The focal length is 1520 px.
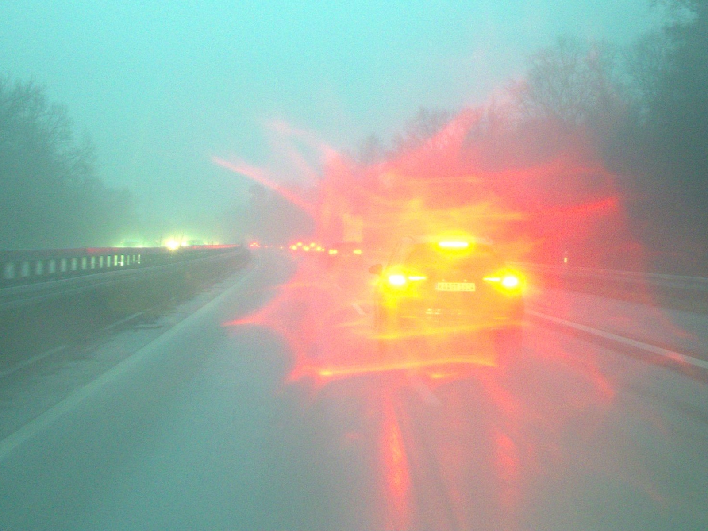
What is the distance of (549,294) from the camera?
1788cm

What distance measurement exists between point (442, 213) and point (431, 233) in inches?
11.1

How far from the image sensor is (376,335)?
18.0 meters

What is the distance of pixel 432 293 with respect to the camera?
18.1m

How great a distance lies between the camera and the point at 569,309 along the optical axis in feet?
58.8

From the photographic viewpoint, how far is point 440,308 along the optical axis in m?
18.0

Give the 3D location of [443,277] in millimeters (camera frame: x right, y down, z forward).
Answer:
(1054, 145, 17959)

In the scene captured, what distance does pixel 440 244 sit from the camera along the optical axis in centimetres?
1811

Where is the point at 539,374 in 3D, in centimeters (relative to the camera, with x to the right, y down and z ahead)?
(219, 128, 1796)

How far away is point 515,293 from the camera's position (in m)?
18.0

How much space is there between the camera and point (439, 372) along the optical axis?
18.0 meters

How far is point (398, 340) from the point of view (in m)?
18.0

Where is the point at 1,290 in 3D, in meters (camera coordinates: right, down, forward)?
(-4.89, 0.35, 21.00)

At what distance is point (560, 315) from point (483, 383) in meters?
1.22

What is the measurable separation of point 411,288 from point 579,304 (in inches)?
77.9

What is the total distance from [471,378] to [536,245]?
1.75 m

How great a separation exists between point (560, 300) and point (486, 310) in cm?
89

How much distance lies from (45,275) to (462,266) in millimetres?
9141
